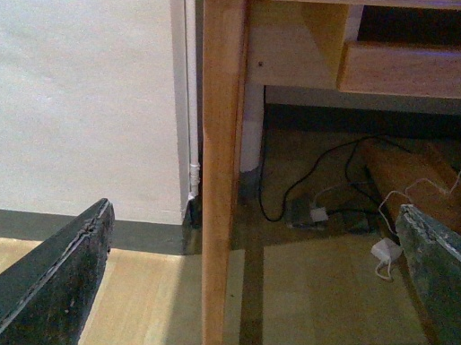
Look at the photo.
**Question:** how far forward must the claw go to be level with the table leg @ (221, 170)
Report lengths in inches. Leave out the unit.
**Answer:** 11.1

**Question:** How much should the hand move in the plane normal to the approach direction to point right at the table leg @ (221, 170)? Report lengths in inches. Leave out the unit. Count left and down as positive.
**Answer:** [0.4, 7.1]

